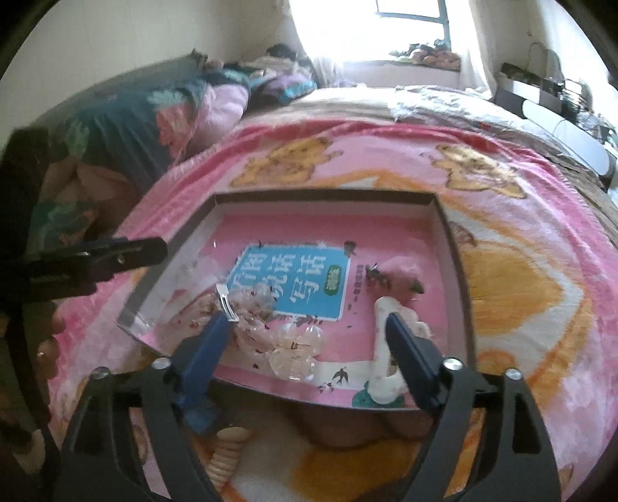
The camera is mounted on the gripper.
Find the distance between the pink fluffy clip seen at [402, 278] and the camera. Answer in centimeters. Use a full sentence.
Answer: Along the camera's viewing axis, the pink fluffy clip seen at [402, 278] is 17.1 centimeters out.
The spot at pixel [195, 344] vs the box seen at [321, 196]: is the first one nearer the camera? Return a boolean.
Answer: true
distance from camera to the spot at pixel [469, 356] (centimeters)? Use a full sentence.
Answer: The distance from the camera to the spot at pixel [469, 356] is 11.9 centimeters.
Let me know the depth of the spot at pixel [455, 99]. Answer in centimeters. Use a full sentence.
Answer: The spot at pixel [455, 99] has a depth from the camera of 87.1 centimeters.
